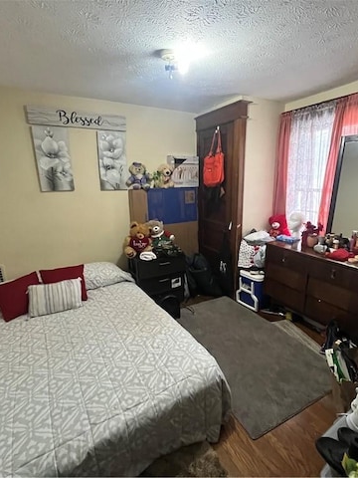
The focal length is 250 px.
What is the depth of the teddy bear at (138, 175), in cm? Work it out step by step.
Edges: (138, 162), (138, 189)
Actual size ≈ 30.6 cm
Apparent size = 189 - 162 = 27 px
Depth = focal length * actual size / apparent size = 250 * 30.6 / 27 = 283.3 cm
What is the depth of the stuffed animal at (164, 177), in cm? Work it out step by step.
Edges: (163, 164), (163, 188)
Actual size ≈ 28.1 cm
Apparent size = 188 - 164 = 24 px
Depth = focal length * actual size / apparent size = 250 * 28.1 / 24 = 292.7 cm
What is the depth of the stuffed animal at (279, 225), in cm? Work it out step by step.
Edges: (278, 213), (278, 236)
Actual size ≈ 25.6 cm
Apparent size = 236 - 213 = 23 px
Depth = focal length * actual size / apparent size = 250 * 25.6 / 23 = 278.3 cm
